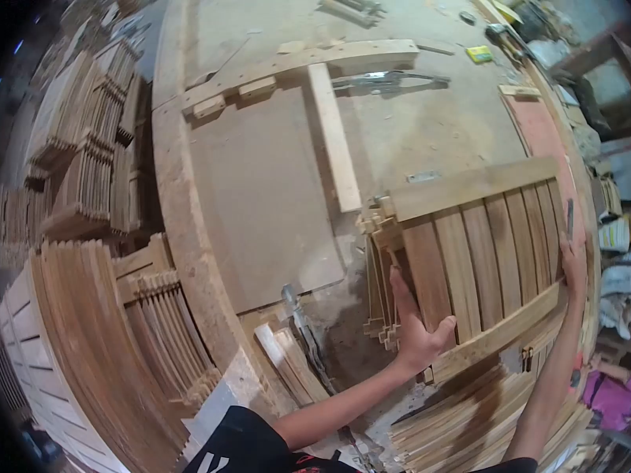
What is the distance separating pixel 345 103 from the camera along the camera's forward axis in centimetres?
56.9

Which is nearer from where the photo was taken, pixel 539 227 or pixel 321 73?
pixel 539 227

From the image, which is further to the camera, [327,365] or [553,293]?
[327,365]

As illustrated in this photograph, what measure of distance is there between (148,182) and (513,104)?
1633 millimetres

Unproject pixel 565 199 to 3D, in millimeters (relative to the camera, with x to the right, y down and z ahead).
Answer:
(934, -147, 536)

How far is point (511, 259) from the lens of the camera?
0.304m

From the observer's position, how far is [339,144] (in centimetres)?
51.8

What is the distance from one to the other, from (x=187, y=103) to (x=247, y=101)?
6.63 inches

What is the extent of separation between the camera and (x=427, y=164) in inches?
22.59

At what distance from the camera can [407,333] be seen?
31.5 centimetres

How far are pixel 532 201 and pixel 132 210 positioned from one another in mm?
1445

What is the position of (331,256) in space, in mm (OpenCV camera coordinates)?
(37, 45, 554)

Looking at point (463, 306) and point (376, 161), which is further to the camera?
point (376, 161)

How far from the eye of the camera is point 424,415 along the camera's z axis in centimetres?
52.4

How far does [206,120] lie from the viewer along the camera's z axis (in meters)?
0.545

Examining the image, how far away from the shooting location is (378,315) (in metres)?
0.536

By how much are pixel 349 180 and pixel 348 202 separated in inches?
1.94

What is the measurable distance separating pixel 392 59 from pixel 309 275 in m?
0.663

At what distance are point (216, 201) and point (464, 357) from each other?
23.73 inches

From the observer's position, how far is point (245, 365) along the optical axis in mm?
501

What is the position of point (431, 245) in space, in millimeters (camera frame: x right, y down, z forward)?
(157, 13, 304)
